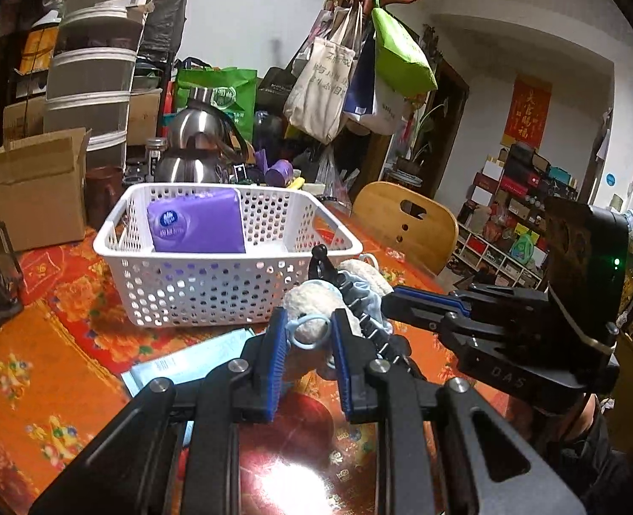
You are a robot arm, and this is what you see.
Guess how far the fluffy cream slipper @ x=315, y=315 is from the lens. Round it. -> 12 cm.
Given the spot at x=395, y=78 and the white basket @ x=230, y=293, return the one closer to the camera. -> The white basket @ x=230, y=293.
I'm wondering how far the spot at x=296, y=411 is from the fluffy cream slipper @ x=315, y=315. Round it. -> 18 cm.
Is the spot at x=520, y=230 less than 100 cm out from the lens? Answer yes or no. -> No.
